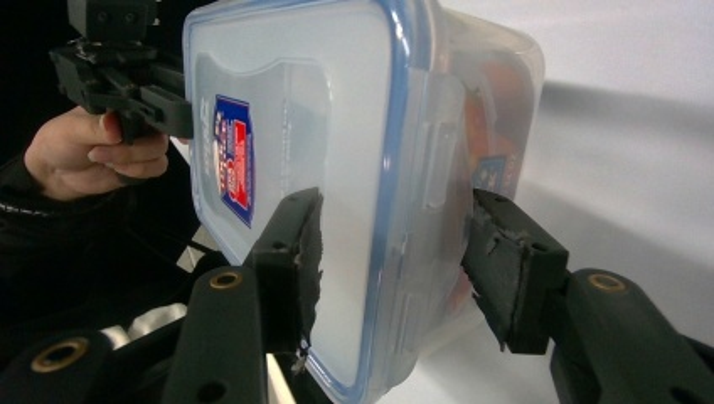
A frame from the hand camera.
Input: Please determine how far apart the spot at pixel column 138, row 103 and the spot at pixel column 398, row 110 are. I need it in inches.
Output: My estimate is 8.4 in.
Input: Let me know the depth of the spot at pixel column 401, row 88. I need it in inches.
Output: Looks like 3.0 in.
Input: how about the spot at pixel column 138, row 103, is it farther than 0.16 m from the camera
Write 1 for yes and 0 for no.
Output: 1
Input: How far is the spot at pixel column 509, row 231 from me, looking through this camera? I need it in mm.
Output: 79 mm or so.
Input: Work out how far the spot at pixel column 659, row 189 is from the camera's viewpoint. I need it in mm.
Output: Close to 126 mm.
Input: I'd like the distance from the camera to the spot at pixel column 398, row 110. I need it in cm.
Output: It's roughly 7.8 cm from the lens.
